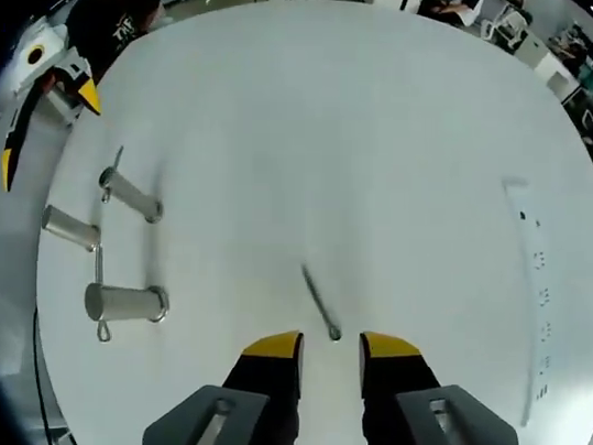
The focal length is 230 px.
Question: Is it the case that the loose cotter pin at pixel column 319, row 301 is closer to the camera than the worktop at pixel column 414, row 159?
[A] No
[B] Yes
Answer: B

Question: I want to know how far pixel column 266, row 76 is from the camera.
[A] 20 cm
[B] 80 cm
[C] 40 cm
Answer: A

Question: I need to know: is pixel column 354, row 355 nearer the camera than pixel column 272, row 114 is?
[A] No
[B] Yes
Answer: B

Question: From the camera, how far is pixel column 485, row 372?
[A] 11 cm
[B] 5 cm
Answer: A

